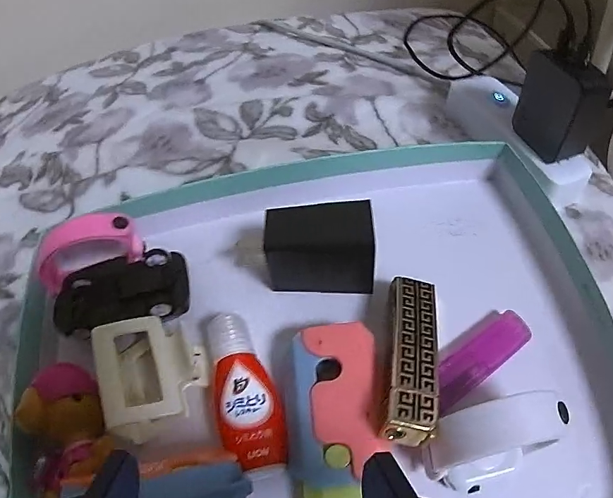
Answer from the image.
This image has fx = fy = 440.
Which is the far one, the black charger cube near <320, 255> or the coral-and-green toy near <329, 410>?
The black charger cube
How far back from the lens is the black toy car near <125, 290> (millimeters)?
198 millimeters
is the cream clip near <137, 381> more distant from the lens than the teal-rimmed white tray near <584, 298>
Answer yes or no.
No
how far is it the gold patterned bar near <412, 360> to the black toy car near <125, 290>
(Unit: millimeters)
137 millimeters
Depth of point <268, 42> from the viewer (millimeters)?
405 millimeters
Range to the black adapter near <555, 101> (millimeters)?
219 millimeters
